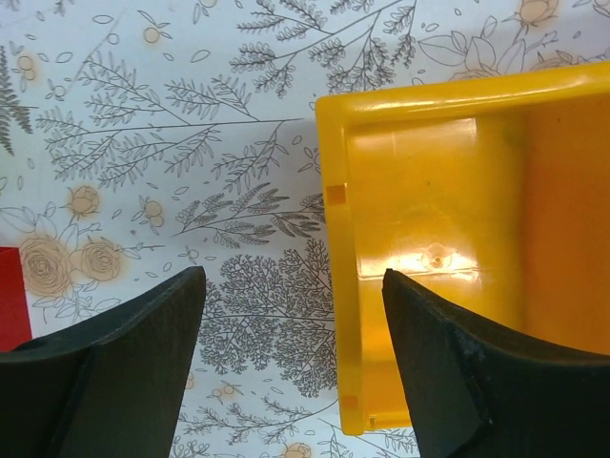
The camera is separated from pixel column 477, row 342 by 8 cm.
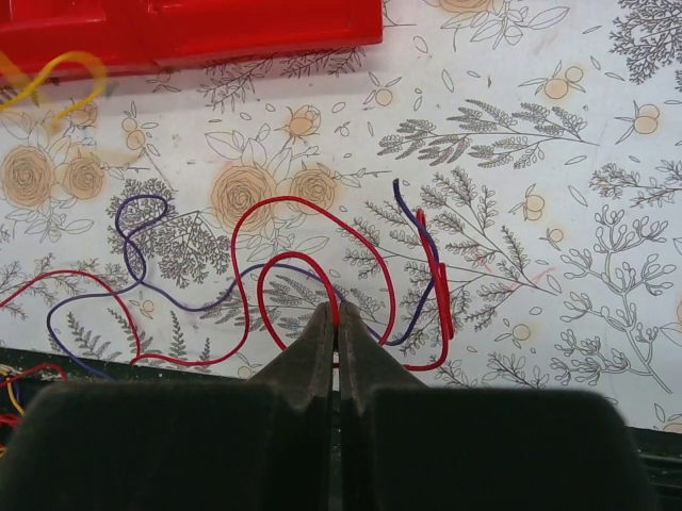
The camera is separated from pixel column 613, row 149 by 21 cm.
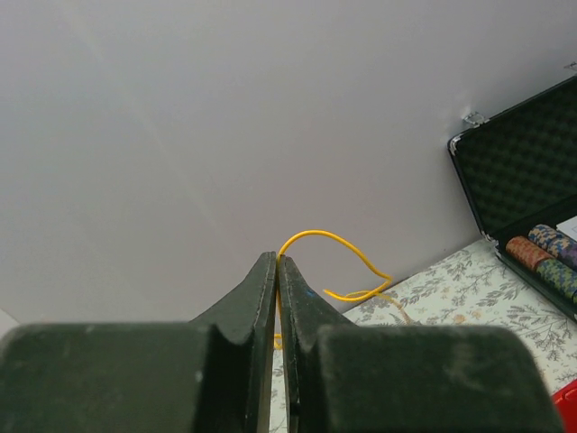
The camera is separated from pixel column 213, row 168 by 56 cm.
